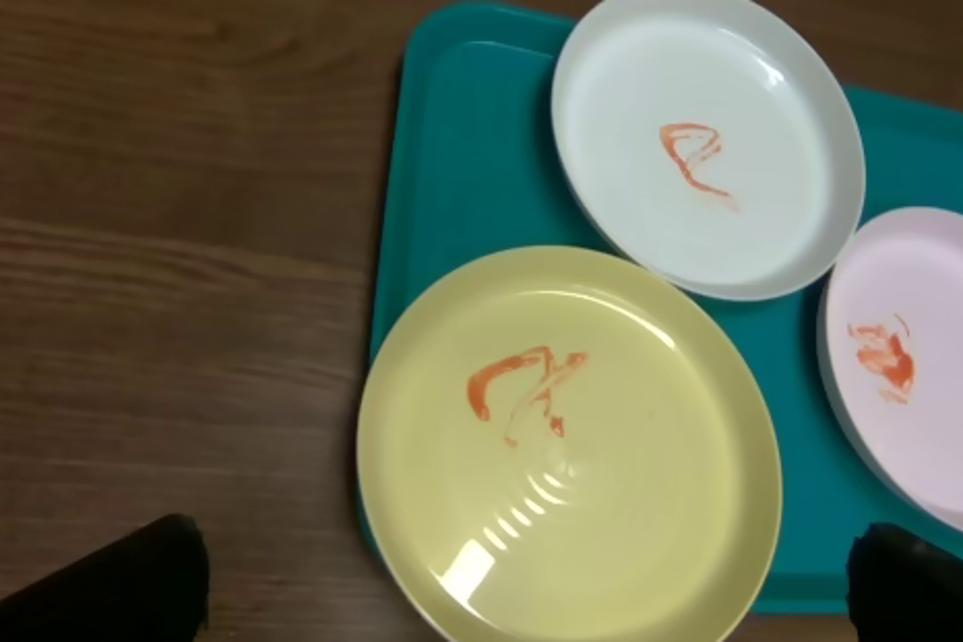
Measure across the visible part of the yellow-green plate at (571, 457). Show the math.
True span ≈ 18.2 cm
Edges: (358, 466), (778, 466)
Span in the image = 778 - 358 = 420 px
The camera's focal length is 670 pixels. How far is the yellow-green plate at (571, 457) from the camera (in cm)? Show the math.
Depth = focal length × true span / span in the image = 670 × 18.2 / 420 = 29.0 cm
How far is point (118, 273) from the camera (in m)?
0.280
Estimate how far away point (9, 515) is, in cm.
24.2
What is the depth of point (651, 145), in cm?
36.3
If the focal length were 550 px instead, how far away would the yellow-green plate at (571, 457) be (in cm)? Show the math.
Depth = focal length × true span / span in the image = 550 × 18.2 / 420 = 23.8 cm
